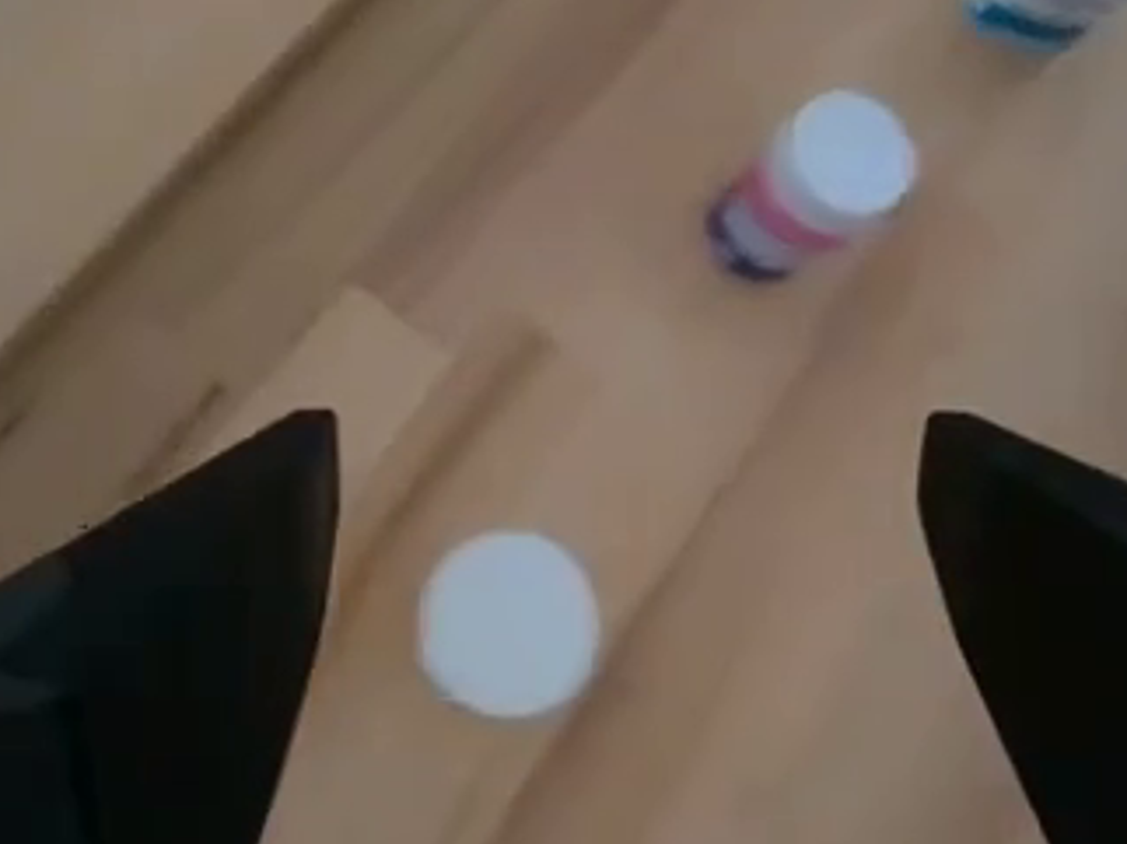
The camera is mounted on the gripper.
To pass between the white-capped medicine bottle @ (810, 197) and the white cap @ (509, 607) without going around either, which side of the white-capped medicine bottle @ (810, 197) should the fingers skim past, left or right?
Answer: left
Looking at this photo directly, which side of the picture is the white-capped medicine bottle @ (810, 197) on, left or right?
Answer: right
